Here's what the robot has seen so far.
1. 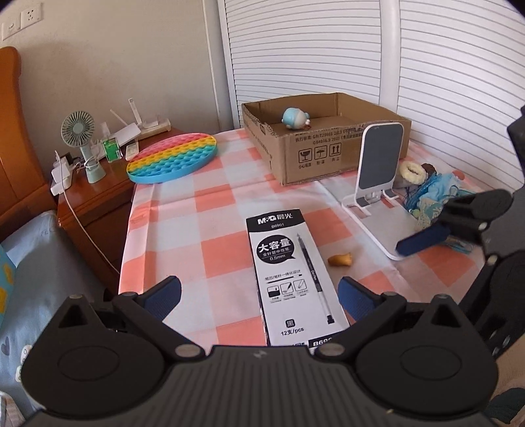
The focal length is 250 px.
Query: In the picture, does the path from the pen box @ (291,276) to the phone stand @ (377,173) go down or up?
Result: up
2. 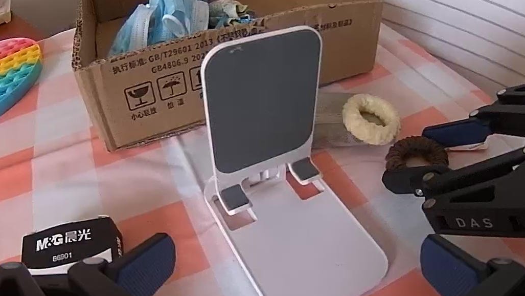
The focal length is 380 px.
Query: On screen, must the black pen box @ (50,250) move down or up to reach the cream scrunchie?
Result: up
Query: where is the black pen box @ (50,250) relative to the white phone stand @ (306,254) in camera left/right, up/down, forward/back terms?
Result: left by 14.7 centimeters, up by 0.2 centimeters, back by 3.1 centimeters
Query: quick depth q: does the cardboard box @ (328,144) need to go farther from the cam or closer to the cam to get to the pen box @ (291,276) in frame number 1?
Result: closer
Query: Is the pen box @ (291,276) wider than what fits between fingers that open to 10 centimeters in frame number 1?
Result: nope
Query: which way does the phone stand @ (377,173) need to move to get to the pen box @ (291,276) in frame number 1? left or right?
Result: left
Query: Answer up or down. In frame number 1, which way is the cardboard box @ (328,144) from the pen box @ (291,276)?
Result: up
